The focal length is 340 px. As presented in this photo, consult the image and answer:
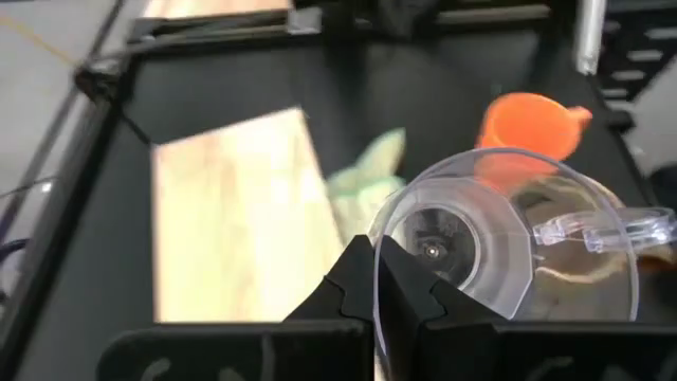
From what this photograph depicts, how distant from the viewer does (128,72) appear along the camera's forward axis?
0.59 m

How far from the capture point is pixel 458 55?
546 mm

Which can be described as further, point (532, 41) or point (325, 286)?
point (532, 41)

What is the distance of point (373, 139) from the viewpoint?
0.48m

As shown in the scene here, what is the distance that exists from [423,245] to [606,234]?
66 mm

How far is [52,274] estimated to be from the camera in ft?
1.39

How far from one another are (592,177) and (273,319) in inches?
16.35

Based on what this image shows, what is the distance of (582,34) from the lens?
52.3cm

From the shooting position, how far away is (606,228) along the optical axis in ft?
0.39

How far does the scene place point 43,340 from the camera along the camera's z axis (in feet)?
1.27

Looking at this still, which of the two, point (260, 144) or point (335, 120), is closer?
point (260, 144)

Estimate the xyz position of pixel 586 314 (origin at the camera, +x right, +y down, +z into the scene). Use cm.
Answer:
(8.6, 4.2, 11.9)

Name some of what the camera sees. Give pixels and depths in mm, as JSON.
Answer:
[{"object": "cup", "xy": [497, 243], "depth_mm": 143}]

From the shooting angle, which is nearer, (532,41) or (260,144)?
(260,144)

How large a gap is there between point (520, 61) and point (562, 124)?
8.53 inches

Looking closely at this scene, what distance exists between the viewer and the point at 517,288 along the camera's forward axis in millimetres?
135

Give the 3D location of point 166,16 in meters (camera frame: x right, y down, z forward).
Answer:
(-0.331, -0.337, 0.644)

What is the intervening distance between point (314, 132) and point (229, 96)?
163 millimetres
